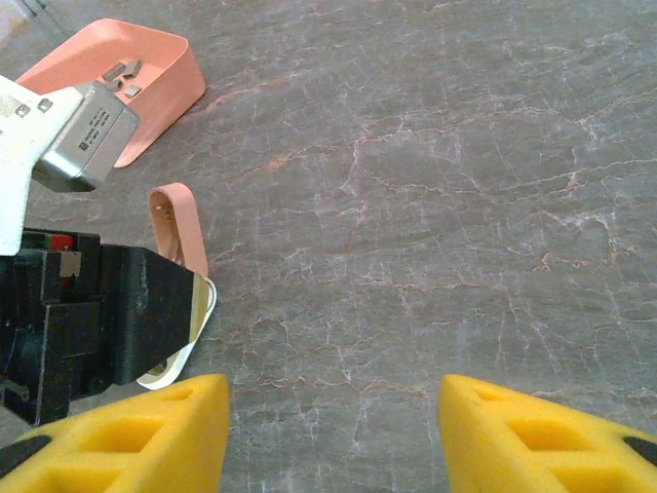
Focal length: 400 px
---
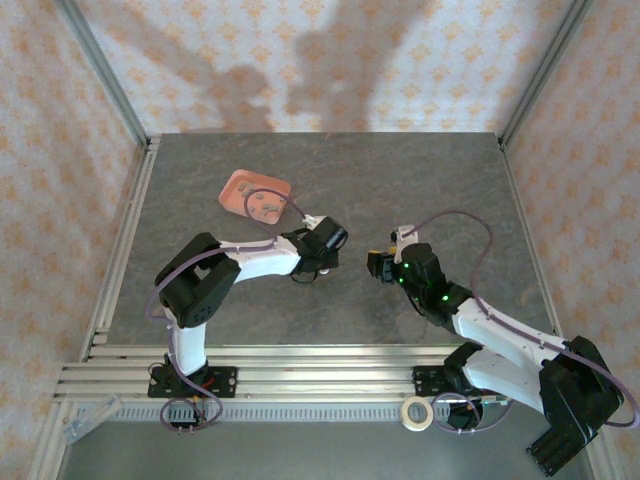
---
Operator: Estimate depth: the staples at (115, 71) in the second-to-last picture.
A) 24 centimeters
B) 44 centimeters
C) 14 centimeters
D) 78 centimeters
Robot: B)
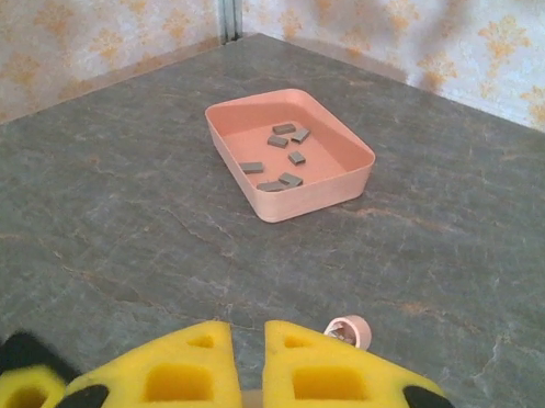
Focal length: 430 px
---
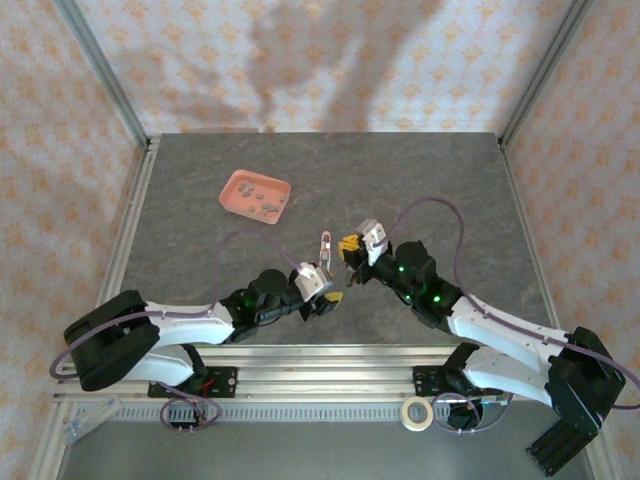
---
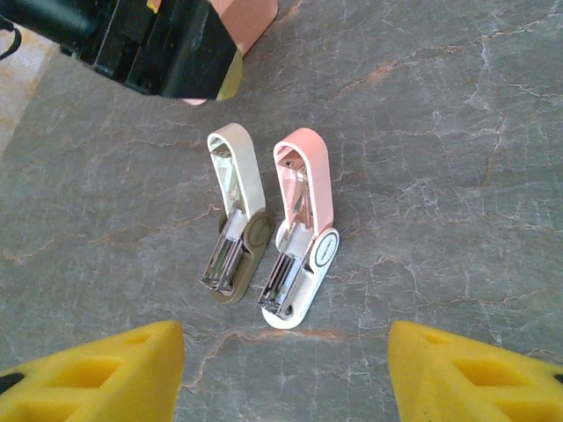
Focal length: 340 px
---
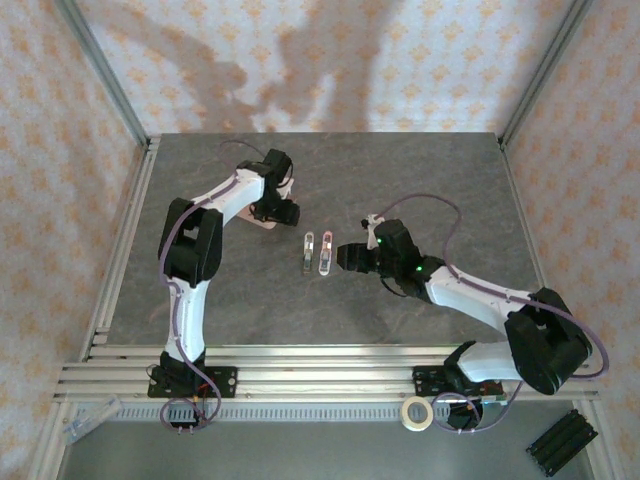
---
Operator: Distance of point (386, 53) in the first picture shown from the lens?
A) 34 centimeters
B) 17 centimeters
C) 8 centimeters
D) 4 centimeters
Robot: A)
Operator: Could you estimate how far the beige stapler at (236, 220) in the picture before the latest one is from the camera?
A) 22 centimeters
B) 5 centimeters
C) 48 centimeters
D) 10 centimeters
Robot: A)
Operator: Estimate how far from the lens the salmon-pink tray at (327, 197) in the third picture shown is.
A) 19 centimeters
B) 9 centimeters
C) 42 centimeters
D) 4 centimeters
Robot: C)
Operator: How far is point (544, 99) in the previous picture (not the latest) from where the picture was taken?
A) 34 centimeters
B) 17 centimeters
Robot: B)
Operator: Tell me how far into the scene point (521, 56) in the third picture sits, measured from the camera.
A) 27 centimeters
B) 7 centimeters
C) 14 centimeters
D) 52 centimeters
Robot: D)
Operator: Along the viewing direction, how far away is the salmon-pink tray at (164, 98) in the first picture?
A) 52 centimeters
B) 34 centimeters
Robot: B)
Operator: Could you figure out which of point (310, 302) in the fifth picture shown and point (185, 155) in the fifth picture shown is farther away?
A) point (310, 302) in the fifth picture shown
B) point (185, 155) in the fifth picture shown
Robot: B)
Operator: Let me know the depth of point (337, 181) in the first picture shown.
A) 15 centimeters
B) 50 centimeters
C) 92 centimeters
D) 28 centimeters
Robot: D)
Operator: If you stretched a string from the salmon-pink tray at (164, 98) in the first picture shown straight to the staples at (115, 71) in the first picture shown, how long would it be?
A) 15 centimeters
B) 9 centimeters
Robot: A)
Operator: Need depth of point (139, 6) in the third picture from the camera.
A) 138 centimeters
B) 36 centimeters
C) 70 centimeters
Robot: C)
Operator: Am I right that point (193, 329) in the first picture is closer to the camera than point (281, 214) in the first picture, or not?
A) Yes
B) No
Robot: A)
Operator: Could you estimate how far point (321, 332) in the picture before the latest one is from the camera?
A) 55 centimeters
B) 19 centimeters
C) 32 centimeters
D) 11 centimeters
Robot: B)
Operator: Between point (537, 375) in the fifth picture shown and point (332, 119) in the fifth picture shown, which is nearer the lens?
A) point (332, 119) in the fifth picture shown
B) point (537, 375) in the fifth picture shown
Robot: B)
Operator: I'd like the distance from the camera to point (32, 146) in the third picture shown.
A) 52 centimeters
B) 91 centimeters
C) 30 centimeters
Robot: A)
